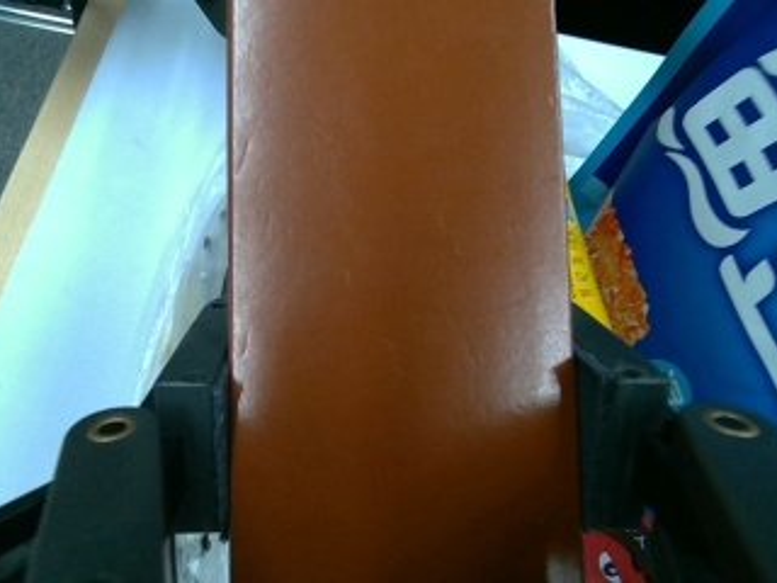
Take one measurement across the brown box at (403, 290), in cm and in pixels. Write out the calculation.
Real size ≈ 4.9 cm
Endpoints: (231, 292), (566, 290)
Size in the image = √((566 - 231)² + (292 - 290)²) = 335 px
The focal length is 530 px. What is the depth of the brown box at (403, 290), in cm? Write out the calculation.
Distance = focal length × real size / size in the image = 530 × 4.9 / 335 = 7.8 cm
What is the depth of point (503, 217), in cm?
7.7
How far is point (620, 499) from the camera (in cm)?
7.4
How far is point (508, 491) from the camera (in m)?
0.075
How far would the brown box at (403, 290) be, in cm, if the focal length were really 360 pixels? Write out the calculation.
Distance = focal length × real size / size in the image = 360 × 4.9 / 335 = 5.3 cm
